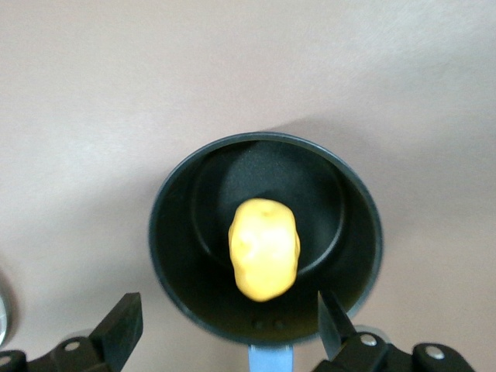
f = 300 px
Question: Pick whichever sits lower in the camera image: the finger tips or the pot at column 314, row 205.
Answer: the finger tips

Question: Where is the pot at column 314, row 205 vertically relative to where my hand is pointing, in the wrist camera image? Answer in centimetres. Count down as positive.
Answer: -2.7

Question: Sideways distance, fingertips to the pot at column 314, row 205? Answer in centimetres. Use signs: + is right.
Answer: 7.4

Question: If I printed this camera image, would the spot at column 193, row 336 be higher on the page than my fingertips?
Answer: no

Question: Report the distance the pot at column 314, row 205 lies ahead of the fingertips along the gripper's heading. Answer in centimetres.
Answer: 12.8

